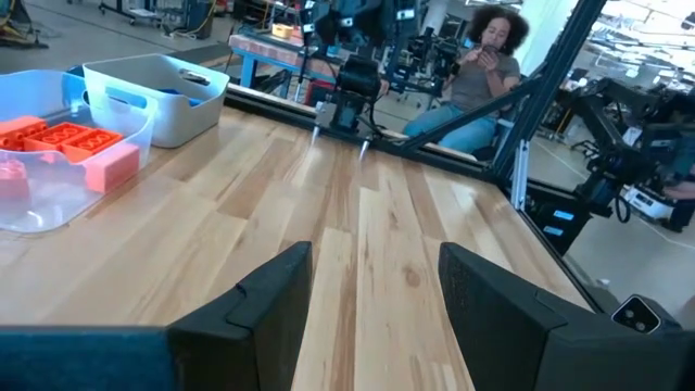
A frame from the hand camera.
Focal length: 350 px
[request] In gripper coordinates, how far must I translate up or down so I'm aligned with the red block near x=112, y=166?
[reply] 3.7 centimeters down
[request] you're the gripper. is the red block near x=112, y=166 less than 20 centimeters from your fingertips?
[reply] no
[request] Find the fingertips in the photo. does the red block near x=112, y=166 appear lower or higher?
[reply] higher
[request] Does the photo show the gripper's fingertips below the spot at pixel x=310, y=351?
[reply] no
